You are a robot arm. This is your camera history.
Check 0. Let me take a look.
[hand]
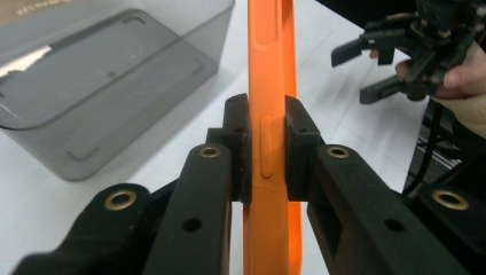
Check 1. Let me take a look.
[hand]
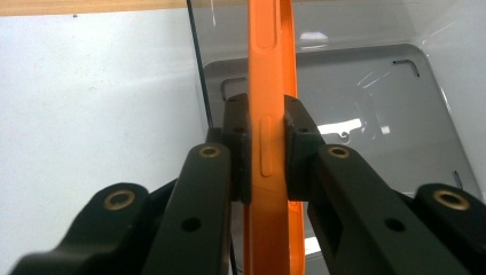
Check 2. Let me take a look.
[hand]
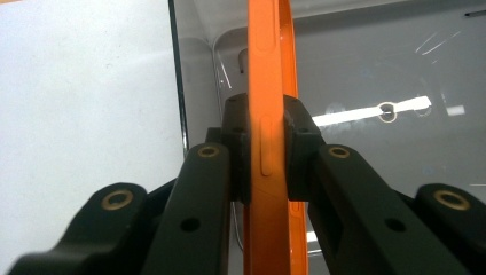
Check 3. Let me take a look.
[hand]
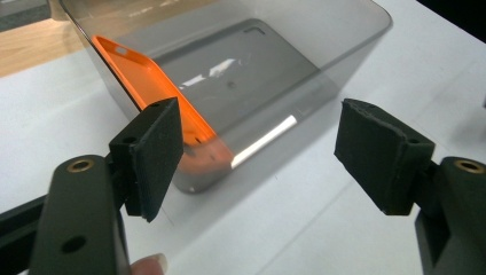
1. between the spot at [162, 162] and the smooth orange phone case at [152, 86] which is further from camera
The smooth orange phone case at [152, 86].
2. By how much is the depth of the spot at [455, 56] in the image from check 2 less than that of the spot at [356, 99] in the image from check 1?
4.5 centimetres.
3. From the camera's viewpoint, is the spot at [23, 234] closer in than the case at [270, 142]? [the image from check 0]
No.
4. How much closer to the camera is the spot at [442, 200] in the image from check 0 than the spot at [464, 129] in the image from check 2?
10.1 centimetres.
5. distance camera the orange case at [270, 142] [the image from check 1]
Around 9.1 centimetres.
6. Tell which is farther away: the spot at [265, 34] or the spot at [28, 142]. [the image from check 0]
The spot at [28, 142].
